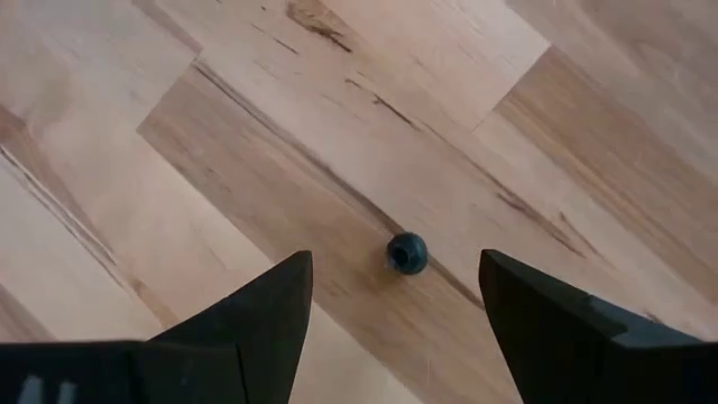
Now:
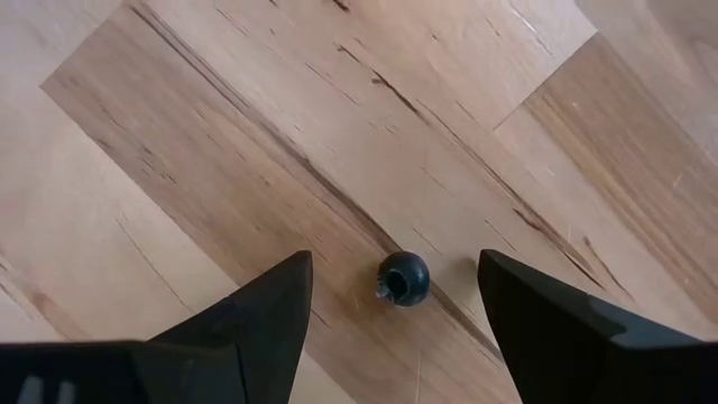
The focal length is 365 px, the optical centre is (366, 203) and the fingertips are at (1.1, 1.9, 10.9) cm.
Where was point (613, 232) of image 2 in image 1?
[586, 208]
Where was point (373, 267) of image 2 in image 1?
[382, 247]
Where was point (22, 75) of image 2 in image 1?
[125, 123]
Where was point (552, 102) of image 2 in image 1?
[520, 105]
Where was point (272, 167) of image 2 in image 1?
[301, 175]
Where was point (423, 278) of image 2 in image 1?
[422, 252]
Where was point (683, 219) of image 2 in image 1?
[649, 193]
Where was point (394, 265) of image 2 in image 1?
[397, 242]
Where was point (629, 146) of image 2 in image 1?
[592, 135]
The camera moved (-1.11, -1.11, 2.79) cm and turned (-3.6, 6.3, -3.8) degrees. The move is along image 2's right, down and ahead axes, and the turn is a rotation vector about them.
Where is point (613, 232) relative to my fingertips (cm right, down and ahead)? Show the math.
In image 1: (586, 208)
Lens distortion: small
Corrected for the turn = (586, 208) rotated by (3.6, -6.3, 3.8) degrees = (534, 198)
Shift in x = 534 - 613 = -79 px
Pixels from centre = 534 - 366 = 168 px
Depth = (focal length × move right - pixels from centre × move ahead) / shift = (365 × (-1.11) - 168 × 2.79) / (-79) = (-405.15 - 468.72) / (-79) = -873.87 / (-79) = 11.1 cm
Right of the camera = (x - centre x) × depth / focal length = (613 - 366) × 11.1 / 365 = 7.5 cm
Down from the camera = (y - centre y) × depth / focal length = (232 - 203) × 11.1 / 365 = 0.9 cm
From the fingertips = (right, down, depth) - fingertips = (7.5, 0.9, 11.1) - (1.1, 1.9, 10.9) = (6.4, -1.0, 0.2) cm
Between the fingers? no
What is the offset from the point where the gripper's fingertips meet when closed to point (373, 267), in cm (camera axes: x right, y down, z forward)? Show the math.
In image 1: (382, 247)
Lens distortion: small
Corrected for the turn = (382, 247) rotated by (3.6, -6.3, 3.8) degrees = (340, 224)
Shift in y = 224 - 267 = -43 px
Pixels from centre = 224 - 203 = 21 px
Depth = (focal length × move down - pixels from centre × move ahead) / shift = (365 × (-1.11) - 21 × 2.79) / (-43) = (-405.15 - 58.59) / (-43) = -463.74 / (-43) = 10.8 cm
Right of the camera = (x - centre x) × depth / focal length = (373 - 366) × 10.8 / 365 = 0.2 cm
Down from the camera = (y - centre y) × depth / focal length = (267 - 203) × 10.8 / 365 = 1.9 cm
From the fingertips = (right, down, depth) - fingertips = (0.2, 1.9, 10.8) - (1.1, 1.9, 10.9) = (-0.9, 0.0, -0.1) cm
Between the fingers? yes
